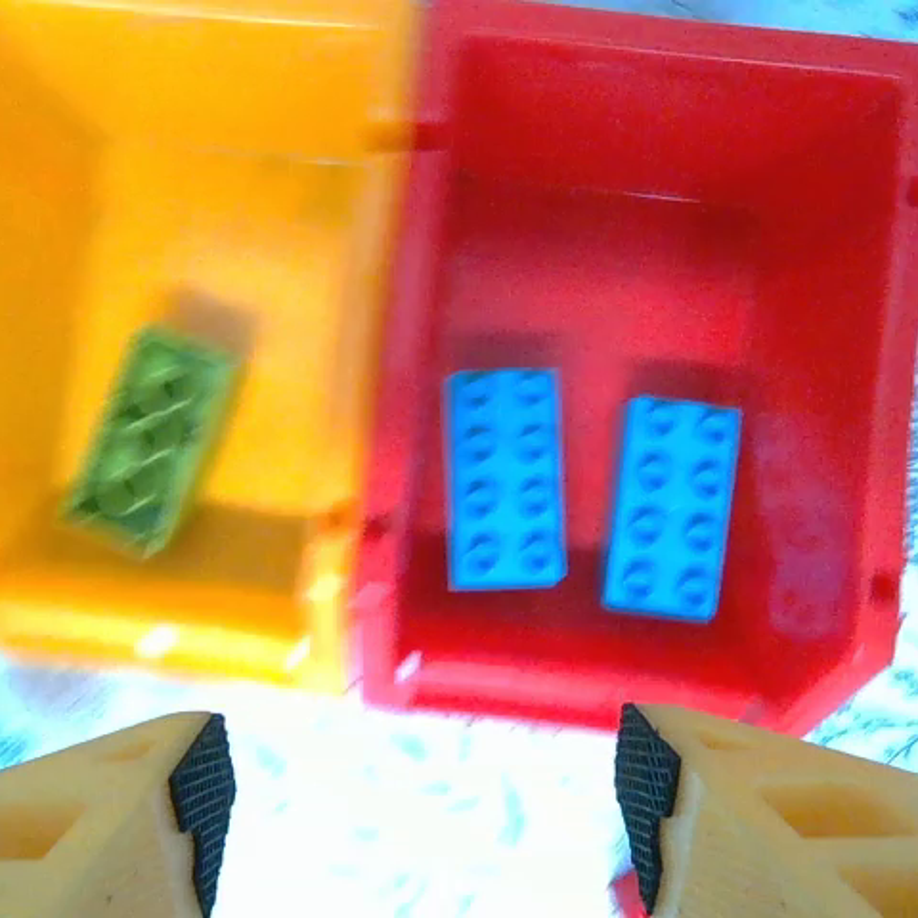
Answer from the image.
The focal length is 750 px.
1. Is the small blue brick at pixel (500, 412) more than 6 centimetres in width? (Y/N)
N.
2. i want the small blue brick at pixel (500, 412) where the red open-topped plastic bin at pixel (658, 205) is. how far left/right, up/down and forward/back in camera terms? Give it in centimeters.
5.4 centimetres to the right; 6.9 centimetres up; 1.9 centimetres forward.
